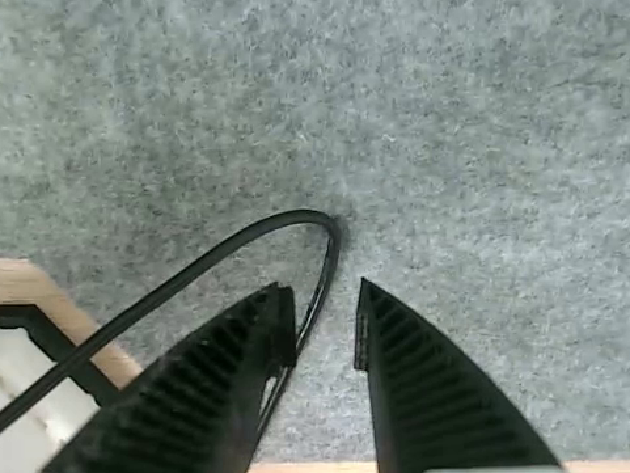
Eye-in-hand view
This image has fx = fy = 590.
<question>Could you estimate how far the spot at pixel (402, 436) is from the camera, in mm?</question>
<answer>The camera is 89 mm from the spot at pixel (402, 436).</answer>
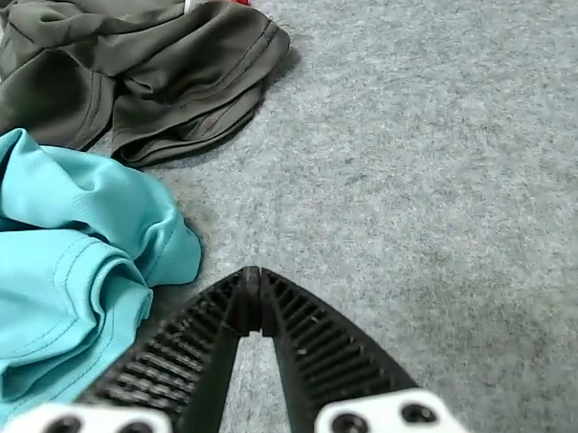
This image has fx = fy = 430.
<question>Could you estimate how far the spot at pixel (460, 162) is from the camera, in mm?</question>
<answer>The camera is 222 mm from the spot at pixel (460, 162).</answer>
